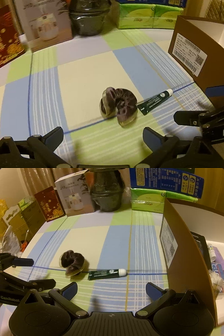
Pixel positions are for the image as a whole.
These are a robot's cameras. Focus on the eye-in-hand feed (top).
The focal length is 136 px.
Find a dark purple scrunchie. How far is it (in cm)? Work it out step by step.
Position in the image: (119, 105)
Edge pixels: (101, 97), (137, 113)
Span in the image = √((137 − 101)² + (113 − 97)²) = 39 px
Actual span ≈ 6.0 cm
Depth = focal length × actual span ÷ span in the image = 136 × 6.0 ÷ 39 = 20.9 cm
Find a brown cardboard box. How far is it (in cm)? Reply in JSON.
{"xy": [202, 63], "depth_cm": 23.5}
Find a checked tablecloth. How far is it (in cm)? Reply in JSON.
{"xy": [88, 74], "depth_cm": 29.2}
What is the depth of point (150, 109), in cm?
23.6
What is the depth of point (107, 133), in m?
0.213
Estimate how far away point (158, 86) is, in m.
0.269
